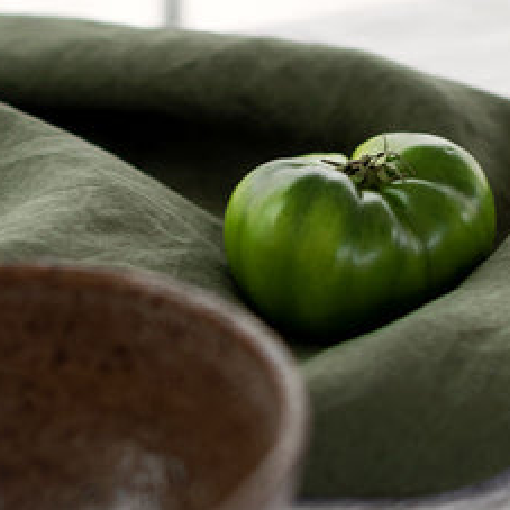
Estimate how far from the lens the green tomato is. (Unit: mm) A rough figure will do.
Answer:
803 mm
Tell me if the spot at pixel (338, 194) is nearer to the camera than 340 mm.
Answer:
no
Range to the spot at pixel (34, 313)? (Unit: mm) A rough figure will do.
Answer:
692 mm
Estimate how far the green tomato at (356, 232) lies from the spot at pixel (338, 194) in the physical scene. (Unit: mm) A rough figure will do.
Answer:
12 mm
